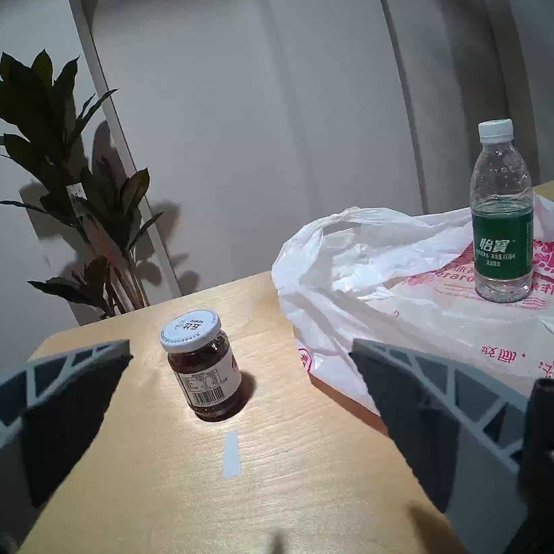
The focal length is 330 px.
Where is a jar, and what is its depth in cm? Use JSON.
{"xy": [198, 348], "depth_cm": 26.9}
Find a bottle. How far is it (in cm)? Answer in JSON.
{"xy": [502, 196], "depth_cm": 28.6}
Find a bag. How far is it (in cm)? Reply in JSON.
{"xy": [377, 274], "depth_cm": 42.4}
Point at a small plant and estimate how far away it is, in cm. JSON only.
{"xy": [33, 100], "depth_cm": 101.8}
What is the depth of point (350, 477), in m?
0.206
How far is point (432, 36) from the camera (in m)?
1.516
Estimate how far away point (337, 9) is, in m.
1.286
